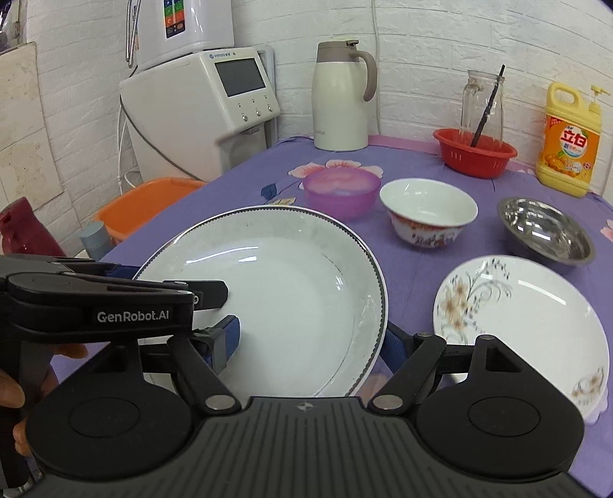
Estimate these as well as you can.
The z-distance from the camera to the flower plate at pixel (525, 322) is 20 centimetres.
Taking depth into account, point (119, 54) and the flower plate at pixel (525, 322) are 120 centimetres apart.
The direct distance between point (540, 245) and point (432, 246) works out to 16 centimetres.
Seen from the camera, point (316, 132) lies at a depth of 62 centimetres.
The segment joining point (384, 136) and point (133, 259) has a length of 62 centimetres.
When point (350, 357) and point (133, 259) are compared by distance to the camera, the closer is point (350, 357).
The camera sees point (432, 246) at a depth of 28 centimetres.
The difference in camera distance, point (384, 136) minus point (540, 245), is 40 centimetres.
